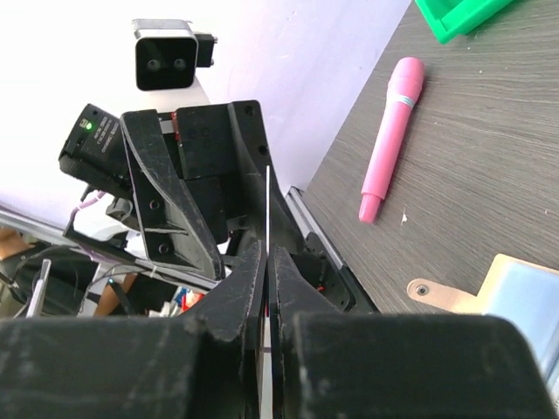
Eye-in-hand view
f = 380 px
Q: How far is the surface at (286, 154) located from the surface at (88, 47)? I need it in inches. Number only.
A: 16
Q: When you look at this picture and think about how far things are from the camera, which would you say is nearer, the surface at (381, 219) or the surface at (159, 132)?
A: surface at (159, 132)
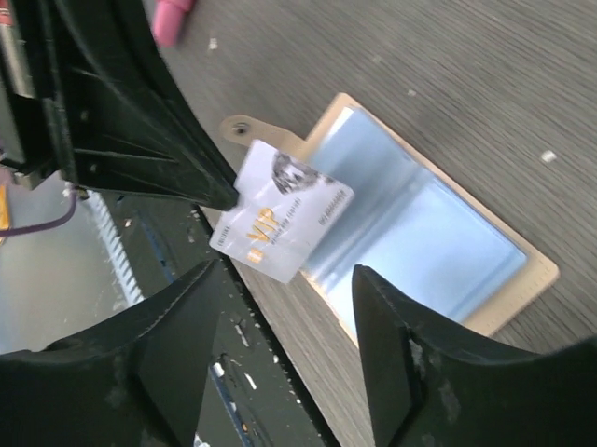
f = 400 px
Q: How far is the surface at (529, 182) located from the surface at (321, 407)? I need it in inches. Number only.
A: 7
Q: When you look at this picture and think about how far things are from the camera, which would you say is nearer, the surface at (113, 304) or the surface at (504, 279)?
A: surface at (504, 279)
